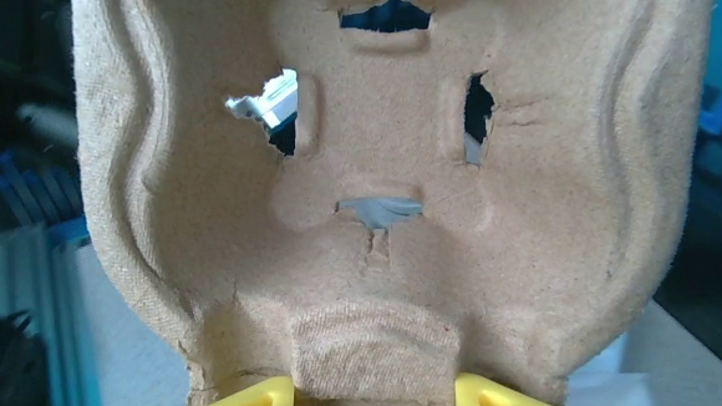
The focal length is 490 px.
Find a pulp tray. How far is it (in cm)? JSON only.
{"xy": [391, 167], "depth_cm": 12.2}
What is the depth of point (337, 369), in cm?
8.8
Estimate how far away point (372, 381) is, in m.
0.088
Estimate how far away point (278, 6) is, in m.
0.104
